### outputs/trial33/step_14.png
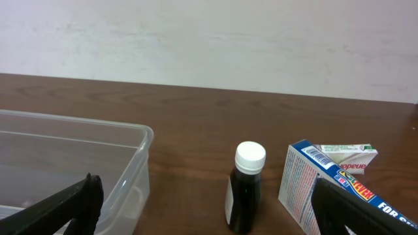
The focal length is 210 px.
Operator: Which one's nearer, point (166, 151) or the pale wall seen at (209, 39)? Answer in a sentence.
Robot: Of point (166, 151) and the pale wall seen at (209, 39), nearest the camera position is point (166, 151).
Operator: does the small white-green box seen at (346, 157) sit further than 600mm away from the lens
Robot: No.
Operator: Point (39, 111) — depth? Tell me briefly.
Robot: Point (39, 111) has a depth from the camera of 463mm.
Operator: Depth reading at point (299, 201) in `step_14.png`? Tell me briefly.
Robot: From the lens, point (299, 201) in `step_14.png` is about 250mm away.
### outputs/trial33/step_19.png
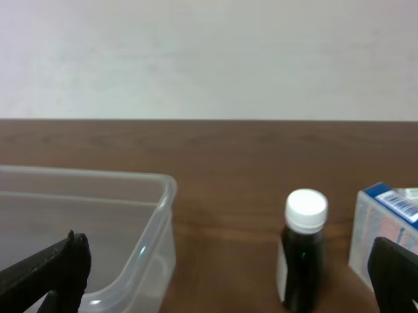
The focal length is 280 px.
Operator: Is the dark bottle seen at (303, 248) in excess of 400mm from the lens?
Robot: No.
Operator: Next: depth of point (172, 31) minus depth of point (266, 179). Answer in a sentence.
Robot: Point (172, 31) is more remote from the camera than point (266, 179) by 128mm.
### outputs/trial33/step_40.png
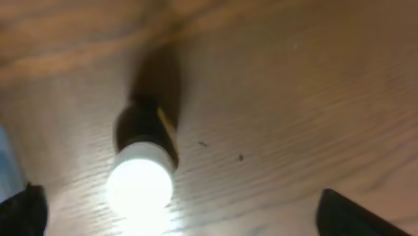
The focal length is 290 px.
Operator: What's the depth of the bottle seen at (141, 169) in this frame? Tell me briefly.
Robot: The scene depth at the bottle seen at (141, 169) is 127mm.
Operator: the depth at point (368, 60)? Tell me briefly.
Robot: Point (368, 60) sits 249mm from the camera.
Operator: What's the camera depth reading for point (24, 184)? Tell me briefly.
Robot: Point (24, 184) has a depth from the camera of 234mm.
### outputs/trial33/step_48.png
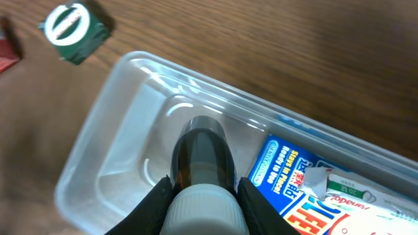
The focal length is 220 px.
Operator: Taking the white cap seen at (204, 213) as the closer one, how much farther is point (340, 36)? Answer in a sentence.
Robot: The distance from the camera to point (340, 36) exceeds that to the white cap seen at (204, 213) by 163mm.
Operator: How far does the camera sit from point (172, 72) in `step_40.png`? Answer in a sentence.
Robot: As far as I can tell, point (172, 72) in `step_40.png` is 228mm from the camera.
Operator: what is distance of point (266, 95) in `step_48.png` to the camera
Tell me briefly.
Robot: The z-distance from the camera to point (266, 95) in `step_48.png` is 239mm.
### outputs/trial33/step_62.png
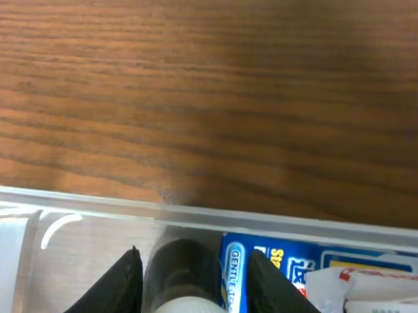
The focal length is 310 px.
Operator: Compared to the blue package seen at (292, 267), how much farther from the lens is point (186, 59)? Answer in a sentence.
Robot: The extra depth of point (186, 59) over the blue package seen at (292, 267) is 52mm.
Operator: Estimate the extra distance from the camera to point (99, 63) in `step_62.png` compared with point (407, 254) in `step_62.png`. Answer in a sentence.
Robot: Seen from the camera, point (99, 63) in `step_62.png` lies further off than point (407, 254) in `step_62.png` by about 51mm.
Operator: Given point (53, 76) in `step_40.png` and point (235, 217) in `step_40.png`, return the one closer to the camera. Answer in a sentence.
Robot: Weighing point (53, 76) in `step_40.png` against point (235, 217) in `step_40.png` for camera distance, the nearer is point (53, 76) in `step_40.png`.
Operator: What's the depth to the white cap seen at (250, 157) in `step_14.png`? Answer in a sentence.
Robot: The range from the camera to the white cap seen at (250, 157) in `step_14.png` is 200mm.
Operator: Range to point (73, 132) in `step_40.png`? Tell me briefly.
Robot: The range from the camera to point (73, 132) in `step_40.png` is 228mm.
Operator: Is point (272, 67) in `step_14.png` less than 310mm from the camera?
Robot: No.
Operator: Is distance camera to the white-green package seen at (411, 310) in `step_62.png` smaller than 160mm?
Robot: Yes.
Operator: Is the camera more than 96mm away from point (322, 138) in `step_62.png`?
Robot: Yes.
